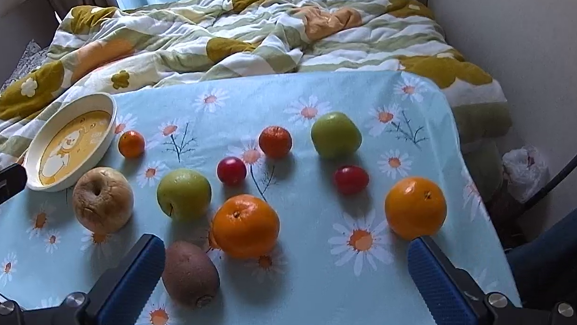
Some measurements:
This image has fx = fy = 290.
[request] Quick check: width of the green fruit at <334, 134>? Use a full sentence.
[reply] The estimated width of the green fruit at <334, 134> is 4.8 centimeters.
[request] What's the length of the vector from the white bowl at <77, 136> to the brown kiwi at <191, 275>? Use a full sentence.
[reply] The real-world distance between the white bowl at <77, 136> and the brown kiwi at <191, 275> is approximately 34.8 centimeters.
